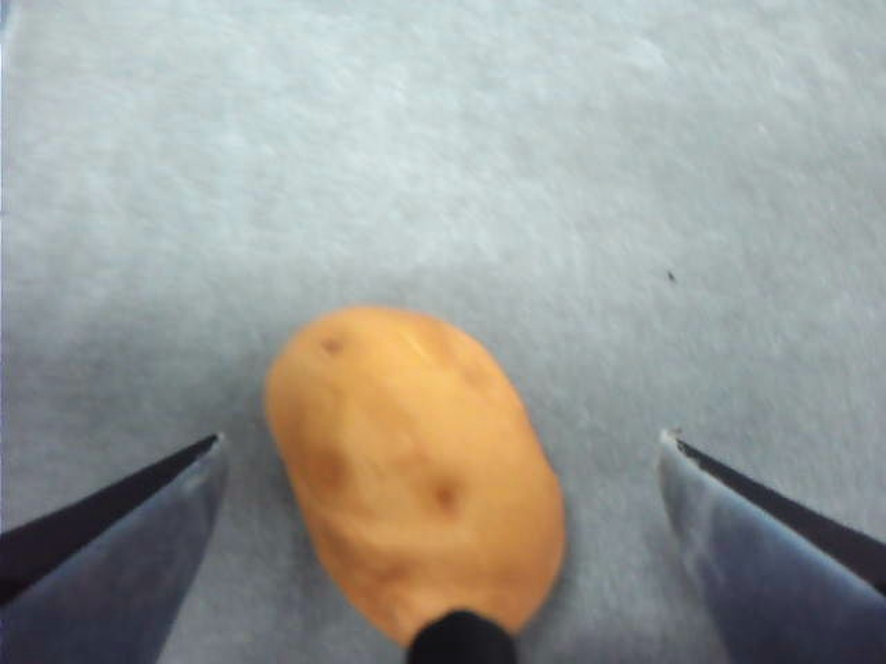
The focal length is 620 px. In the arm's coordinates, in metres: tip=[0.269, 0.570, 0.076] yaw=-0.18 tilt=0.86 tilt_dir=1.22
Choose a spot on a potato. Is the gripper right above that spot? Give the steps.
Potato: pixel (416, 479)
Where the gripper would land: (453, 450)
Gap right in the image ~ -0.008 m
Gap up in the image ~ -0.007 m
Image right, in the arm's axes = (cos(yaw), sin(yaw)) = (cos(-0.18), sin(-0.18)) = (0.984, -0.179)
Image up, in the arm's axes = (-sin(yaw), cos(yaw)) = (0.179, 0.984)
Move = gap right * image right + gap up * image up = -0.008 * (0.984, -0.179) + (-0.007) * (0.179, 0.984) = (-0.009, -0.005) m
Target = tip + move = (0.269, 0.570) + (-0.009, -0.005) = (0.260, 0.565) m
Length of the move = sqrt((-0.009)**2 + (-0.005)**2) = 0.010 m
Lined up (within 0.02 m)? 0.010 < 0.02, so yes
